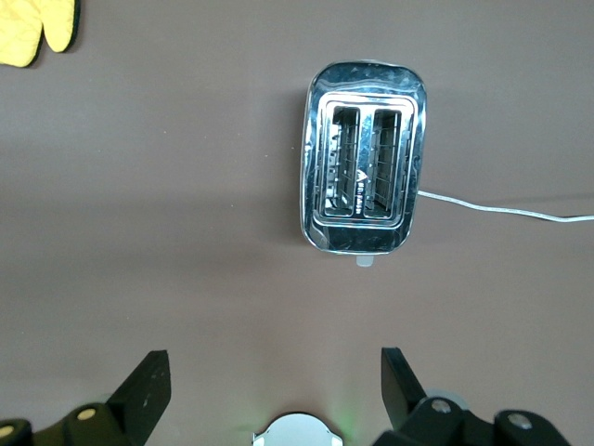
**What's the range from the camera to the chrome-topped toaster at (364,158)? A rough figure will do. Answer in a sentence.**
That's 457 mm.

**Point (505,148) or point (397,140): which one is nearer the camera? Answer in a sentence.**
Point (397,140) is nearer.

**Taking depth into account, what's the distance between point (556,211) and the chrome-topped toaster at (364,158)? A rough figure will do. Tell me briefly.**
Best guess: 445 mm.

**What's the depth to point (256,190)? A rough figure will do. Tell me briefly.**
650 mm from the camera.

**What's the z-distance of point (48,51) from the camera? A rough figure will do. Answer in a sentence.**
It's about 599 mm away.

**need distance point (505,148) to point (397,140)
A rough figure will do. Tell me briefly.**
About 296 mm apart.

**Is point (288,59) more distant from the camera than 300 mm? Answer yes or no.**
yes

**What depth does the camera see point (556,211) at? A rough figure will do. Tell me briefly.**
657 mm.

